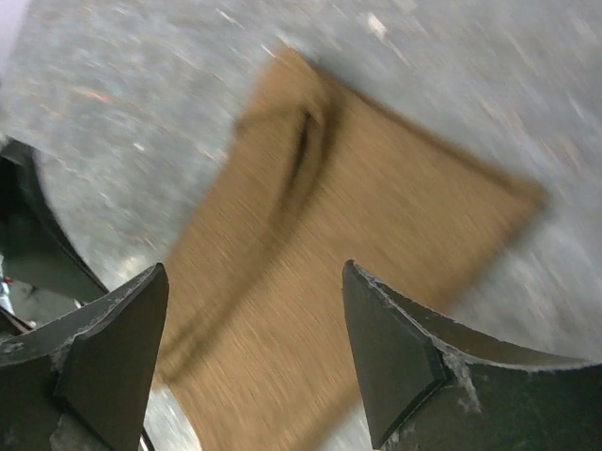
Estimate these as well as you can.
From the end effector fingertips to the cloth @ (341, 187) it is 9.4 centimeters.
